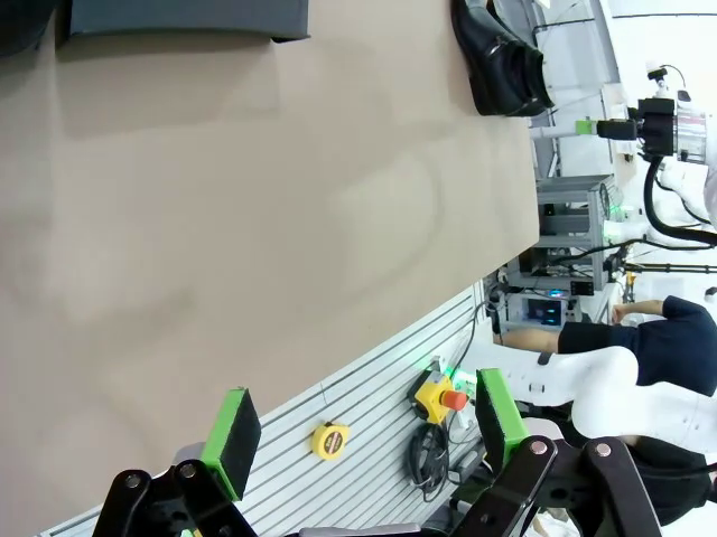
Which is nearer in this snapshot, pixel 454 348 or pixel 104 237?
pixel 104 237

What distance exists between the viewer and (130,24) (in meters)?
0.214

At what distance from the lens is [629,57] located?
2666 mm

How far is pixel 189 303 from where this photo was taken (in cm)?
33.3

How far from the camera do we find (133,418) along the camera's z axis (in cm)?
29.5

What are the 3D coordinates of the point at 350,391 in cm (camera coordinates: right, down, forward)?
(-1.6, 19.8, 67.7)

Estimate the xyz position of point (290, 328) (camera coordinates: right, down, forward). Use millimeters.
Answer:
(-70, 55, 413)

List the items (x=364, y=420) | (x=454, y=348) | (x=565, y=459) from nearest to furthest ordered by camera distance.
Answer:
(x=565, y=459)
(x=364, y=420)
(x=454, y=348)

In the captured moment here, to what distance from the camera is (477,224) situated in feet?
2.226

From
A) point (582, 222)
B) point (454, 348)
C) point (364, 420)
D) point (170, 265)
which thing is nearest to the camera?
point (170, 265)

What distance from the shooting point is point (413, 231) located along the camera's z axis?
550 mm

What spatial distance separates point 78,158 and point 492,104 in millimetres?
632

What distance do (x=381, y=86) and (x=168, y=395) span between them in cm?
43.4

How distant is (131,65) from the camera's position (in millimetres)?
273

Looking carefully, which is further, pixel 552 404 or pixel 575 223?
pixel 575 223

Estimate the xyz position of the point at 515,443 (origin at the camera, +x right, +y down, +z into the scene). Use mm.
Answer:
(43, 46, 100)

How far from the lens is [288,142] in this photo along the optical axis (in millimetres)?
397

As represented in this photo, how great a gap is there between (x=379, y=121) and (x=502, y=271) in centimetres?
244.7

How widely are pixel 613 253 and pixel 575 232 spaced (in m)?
0.484

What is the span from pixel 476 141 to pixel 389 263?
0.315 m

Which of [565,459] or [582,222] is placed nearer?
[565,459]

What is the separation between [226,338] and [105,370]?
118 mm

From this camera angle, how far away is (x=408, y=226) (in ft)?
1.775
